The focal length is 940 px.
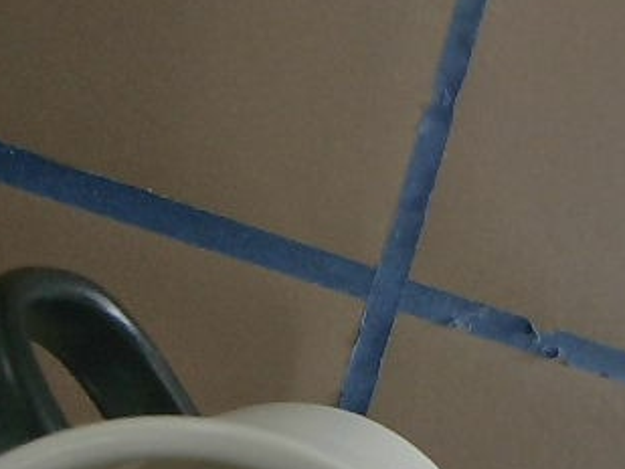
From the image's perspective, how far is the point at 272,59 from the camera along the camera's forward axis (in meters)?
0.270

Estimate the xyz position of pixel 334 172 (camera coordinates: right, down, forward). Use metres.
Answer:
(0.007, -0.018, 0.276)

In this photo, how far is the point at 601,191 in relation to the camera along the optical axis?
30.8 cm

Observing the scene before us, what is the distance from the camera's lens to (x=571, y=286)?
30.4 centimetres

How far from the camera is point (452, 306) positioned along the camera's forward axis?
0.289 metres

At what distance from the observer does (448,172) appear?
0.289m

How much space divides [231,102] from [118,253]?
0.168ft

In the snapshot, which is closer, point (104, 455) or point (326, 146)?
point (104, 455)

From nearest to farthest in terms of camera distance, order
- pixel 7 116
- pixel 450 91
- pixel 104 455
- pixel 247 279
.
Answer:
pixel 104 455 < pixel 7 116 < pixel 247 279 < pixel 450 91

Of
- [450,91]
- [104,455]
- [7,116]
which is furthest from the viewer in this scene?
[450,91]

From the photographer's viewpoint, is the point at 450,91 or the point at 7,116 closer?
the point at 7,116

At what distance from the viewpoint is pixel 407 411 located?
0.284 meters

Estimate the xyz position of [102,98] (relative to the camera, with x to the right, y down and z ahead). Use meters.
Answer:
(-0.055, -0.036, 0.255)

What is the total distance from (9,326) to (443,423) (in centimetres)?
17.3

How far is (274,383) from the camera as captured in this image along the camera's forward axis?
271mm

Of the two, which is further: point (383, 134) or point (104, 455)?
point (383, 134)

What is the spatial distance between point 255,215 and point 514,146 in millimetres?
88

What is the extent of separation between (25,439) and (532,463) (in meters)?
0.203

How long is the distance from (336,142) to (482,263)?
0.200 ft

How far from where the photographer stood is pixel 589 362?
0.306 m

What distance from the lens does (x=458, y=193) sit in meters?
0.290

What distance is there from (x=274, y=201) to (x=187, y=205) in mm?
25

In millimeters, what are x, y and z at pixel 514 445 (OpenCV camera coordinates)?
(64, 67, 297)
